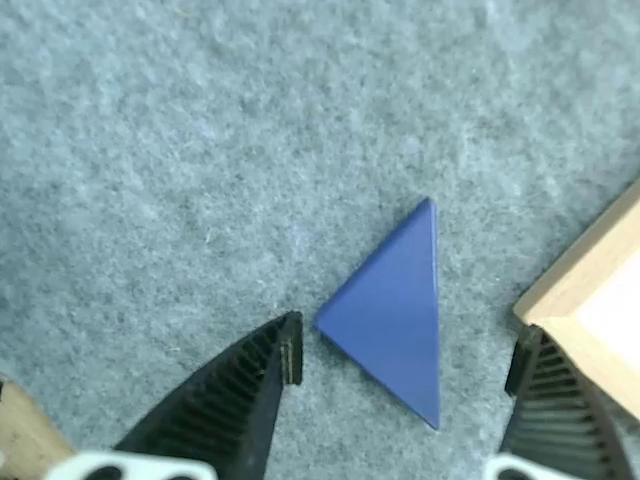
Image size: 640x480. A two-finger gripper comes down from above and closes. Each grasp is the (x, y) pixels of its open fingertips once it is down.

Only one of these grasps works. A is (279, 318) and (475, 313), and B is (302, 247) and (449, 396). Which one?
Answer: A

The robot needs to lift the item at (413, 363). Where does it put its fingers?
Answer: [[279, 313], [475, 310]]

